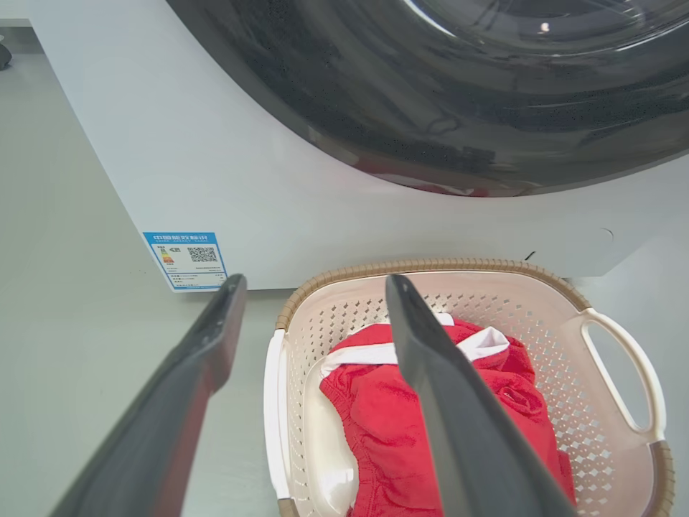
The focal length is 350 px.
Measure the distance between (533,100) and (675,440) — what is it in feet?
1.559

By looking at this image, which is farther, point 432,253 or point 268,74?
point 432,253

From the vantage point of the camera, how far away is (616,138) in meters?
0.265

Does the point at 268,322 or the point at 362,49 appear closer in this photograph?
the point at 362,49

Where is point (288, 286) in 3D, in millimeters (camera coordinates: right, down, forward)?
(-67, 34, 417)

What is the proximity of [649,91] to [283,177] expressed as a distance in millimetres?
264

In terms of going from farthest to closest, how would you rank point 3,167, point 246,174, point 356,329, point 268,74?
point 3,167 > point 356,329 > point 246,174 > point 268,74

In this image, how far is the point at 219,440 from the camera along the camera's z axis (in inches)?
13.50

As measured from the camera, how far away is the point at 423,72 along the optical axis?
0.714ft

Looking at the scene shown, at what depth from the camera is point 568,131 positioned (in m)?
0.256

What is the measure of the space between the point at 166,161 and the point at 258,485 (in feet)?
1.010

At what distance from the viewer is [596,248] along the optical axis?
0.427 meters

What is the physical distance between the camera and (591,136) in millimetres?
261

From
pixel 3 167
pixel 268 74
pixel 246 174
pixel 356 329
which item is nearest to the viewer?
pixel 268 74

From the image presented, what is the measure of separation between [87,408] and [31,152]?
48.5cm

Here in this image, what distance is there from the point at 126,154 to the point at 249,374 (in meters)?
0.262

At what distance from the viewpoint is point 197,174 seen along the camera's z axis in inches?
10.47

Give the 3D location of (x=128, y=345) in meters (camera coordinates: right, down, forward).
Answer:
(-0.255, 0.104, 0.388)

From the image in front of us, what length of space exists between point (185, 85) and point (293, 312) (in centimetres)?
17.8

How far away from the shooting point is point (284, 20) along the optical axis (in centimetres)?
18.2

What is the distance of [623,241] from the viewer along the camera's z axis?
16.59 inches

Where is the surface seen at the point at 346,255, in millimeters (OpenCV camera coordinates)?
(2, -3, 377)

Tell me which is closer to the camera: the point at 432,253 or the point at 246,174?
the point at 246,174
